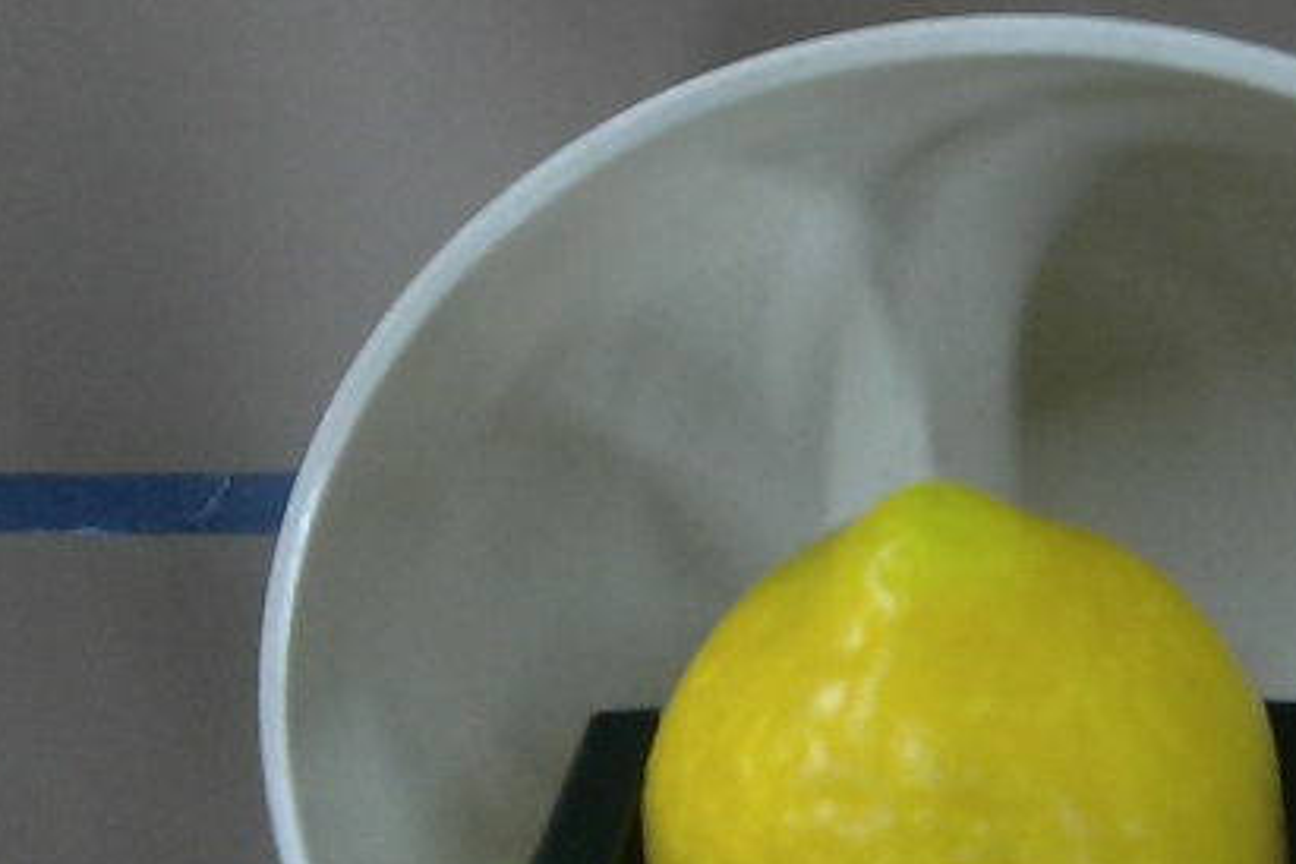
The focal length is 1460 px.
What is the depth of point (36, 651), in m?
0.235
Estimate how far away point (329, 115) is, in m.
0.209
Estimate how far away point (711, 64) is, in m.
0.200
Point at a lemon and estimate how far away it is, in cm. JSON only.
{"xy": [960, 761], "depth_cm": 12.6}
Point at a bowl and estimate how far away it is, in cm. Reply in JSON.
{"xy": [1193, 294], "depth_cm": 19.7}
